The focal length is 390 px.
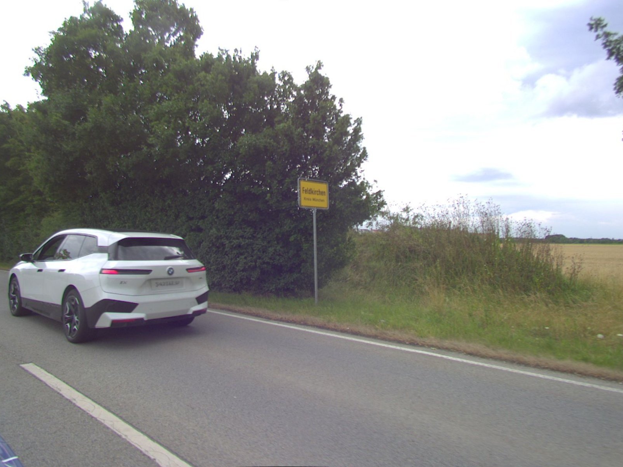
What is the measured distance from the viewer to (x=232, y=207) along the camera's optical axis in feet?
35.1

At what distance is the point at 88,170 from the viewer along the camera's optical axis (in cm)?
1401

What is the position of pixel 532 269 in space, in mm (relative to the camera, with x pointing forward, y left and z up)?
(13155, -7165, -1155)

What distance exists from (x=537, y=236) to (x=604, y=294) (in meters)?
2.32

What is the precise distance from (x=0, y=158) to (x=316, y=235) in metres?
20.7

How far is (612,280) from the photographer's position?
1422 cm

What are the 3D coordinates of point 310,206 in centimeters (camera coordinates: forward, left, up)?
(1041, 4, 70)

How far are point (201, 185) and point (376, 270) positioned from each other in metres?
7.04

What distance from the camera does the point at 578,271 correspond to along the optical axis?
13.0 meters

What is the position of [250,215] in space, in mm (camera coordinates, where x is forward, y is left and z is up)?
(10958, 1723, 502)

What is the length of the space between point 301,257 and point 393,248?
5.89 meters

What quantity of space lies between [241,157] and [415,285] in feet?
22.3

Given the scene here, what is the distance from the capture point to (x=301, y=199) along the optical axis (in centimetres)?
1007

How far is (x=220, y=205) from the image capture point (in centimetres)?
1047

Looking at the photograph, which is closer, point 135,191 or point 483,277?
point 483,277

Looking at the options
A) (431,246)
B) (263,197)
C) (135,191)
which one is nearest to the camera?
(263,197)

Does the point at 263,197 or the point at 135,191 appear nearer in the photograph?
the point at 263,197

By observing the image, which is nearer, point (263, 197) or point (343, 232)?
point (343, 232)

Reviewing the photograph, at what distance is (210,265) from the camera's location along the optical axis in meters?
4.80

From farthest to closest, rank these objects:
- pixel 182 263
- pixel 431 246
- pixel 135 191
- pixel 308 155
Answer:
pixel 431 246 > pixel 135 191 > pixel 308 155 > pixel 182 263

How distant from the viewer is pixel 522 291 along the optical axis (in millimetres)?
11720

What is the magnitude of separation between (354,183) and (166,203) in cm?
596

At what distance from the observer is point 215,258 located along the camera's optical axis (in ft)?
16.3
